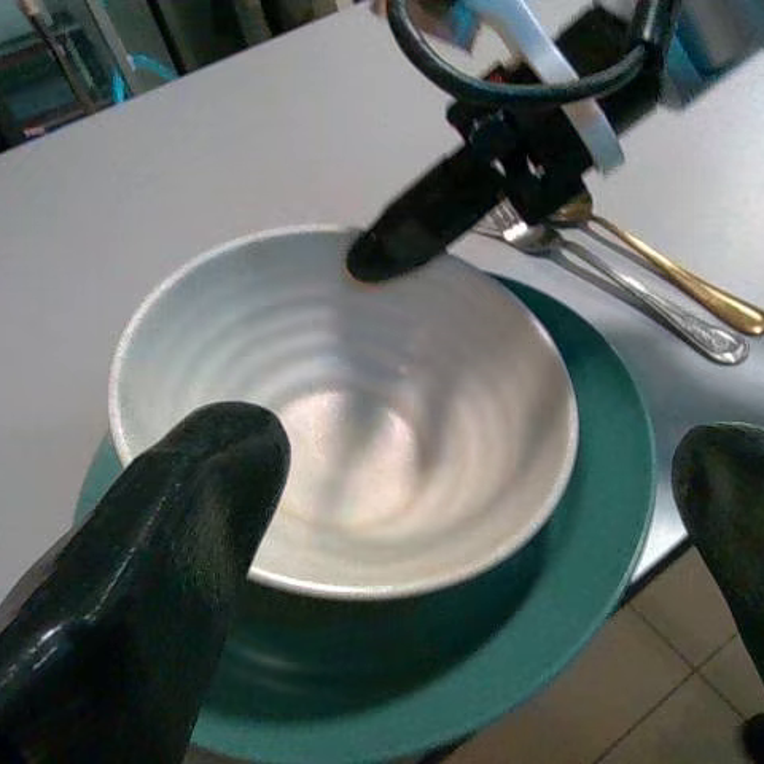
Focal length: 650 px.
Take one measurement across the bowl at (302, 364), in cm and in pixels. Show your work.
True size ≈ 15.3 cm
Edge pixels: (189, 263), (511, 552)
Size in pixels = √((511 − 189)² + (552 − 263)²) = 433 px
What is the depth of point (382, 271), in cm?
26.3
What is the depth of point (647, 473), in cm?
22.2
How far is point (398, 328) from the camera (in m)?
0.28
